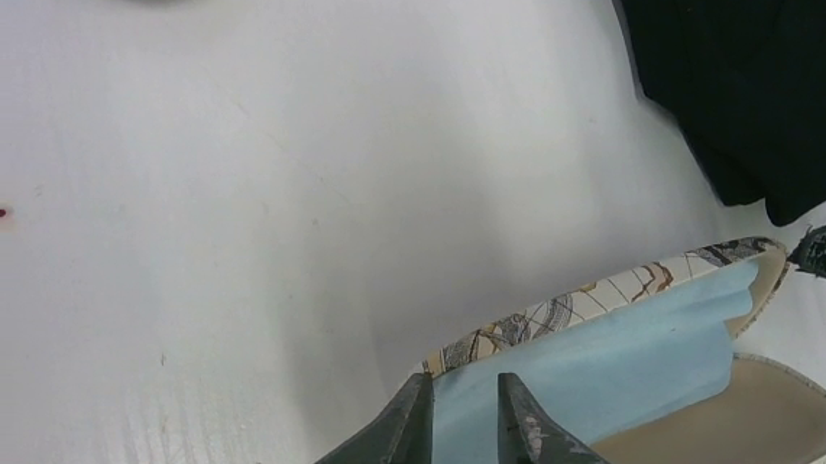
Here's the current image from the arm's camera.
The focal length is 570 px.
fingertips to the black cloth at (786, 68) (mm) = 221
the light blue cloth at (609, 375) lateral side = right
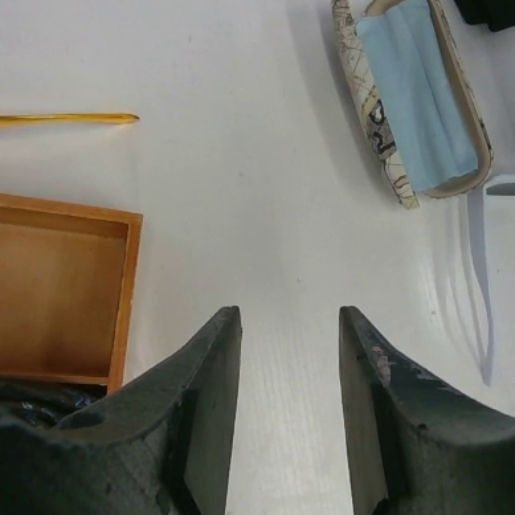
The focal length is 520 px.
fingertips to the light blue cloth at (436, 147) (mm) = 263
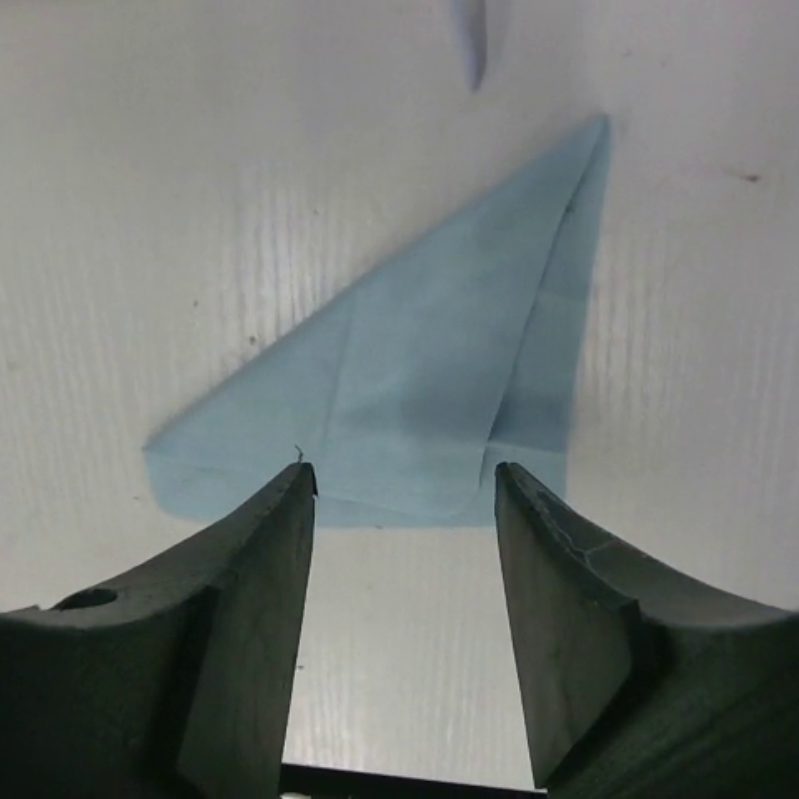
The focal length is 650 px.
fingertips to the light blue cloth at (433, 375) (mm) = 50
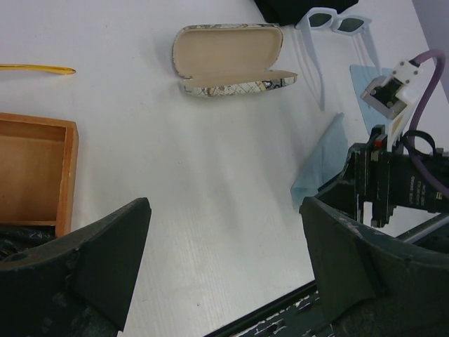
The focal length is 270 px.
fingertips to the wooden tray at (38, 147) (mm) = 214
